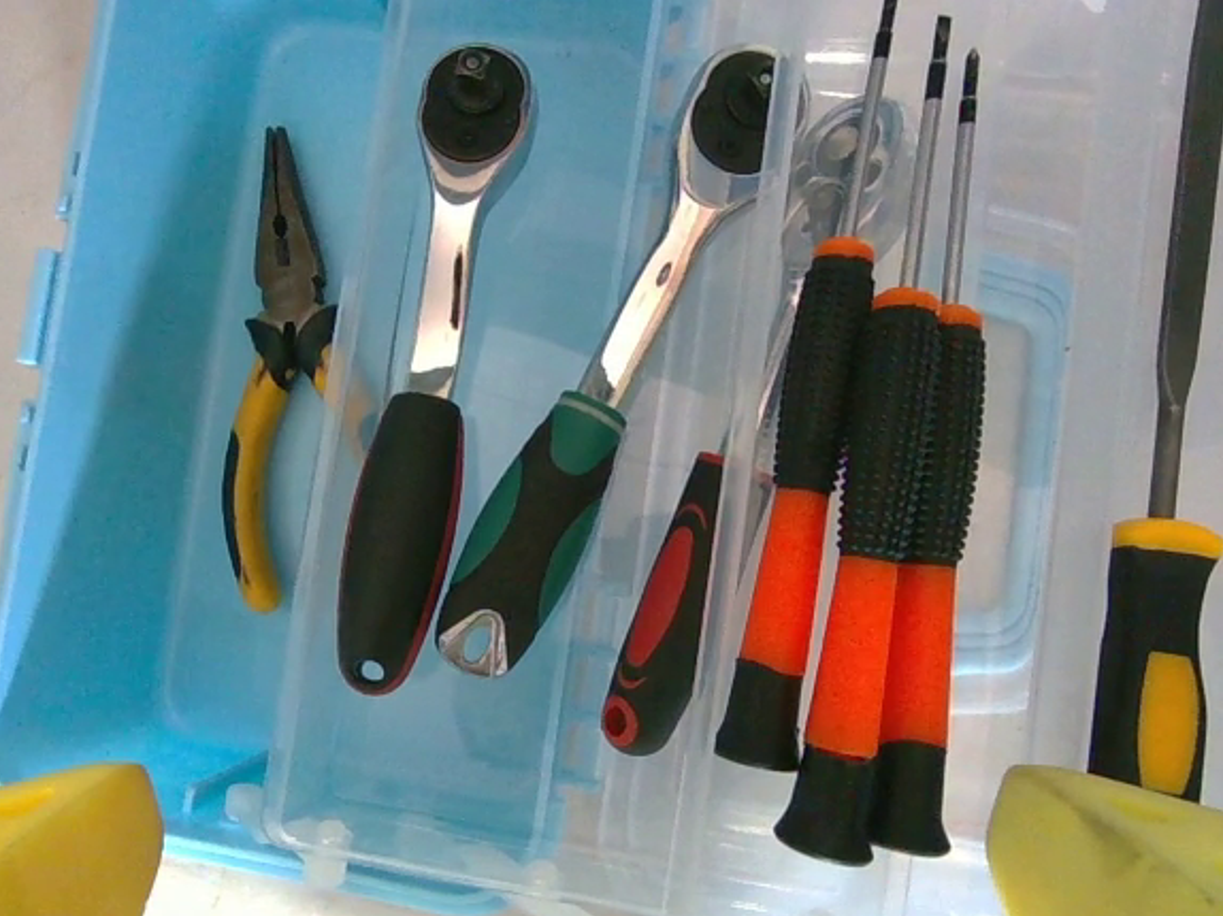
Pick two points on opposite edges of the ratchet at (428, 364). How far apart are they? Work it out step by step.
Actual size ≈ 14.5 cm
Endpoints: (367, 693), (487, 48)
Apparent size = √((487 − 367)² + (693 − 48)²) = 656 px
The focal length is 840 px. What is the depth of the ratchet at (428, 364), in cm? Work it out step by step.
Distance from the camera = focal length × actual size ÷ apparent size = 840 × 14.5 ÷ 656 = 18.6 cm
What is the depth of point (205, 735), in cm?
27.4
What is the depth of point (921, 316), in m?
0.144
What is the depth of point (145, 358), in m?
0.253
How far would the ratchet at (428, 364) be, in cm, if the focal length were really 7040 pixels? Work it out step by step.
Distance from the camera = focal length × actual size ÷ apparent size = 7040 × 14.5 ÷ 656 = 155.6 cm
